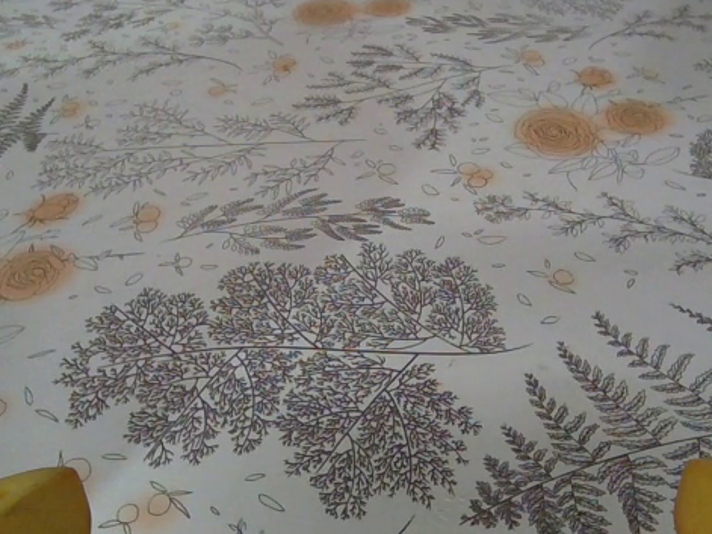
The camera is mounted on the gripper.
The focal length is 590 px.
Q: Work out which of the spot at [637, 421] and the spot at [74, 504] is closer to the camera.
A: The spot at [74, 504], by the look of it.
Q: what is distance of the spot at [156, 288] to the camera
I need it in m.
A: Roughly 0.232 m from the viewpoint.
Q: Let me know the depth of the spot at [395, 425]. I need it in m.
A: Roughly 0.186 m from the viewpoint.
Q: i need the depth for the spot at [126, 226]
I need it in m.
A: Its depth is about 0.257 m.
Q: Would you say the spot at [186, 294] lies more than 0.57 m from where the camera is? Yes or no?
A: no
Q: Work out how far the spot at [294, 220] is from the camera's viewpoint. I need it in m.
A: Roughly 0.253 m from the viewpoint.
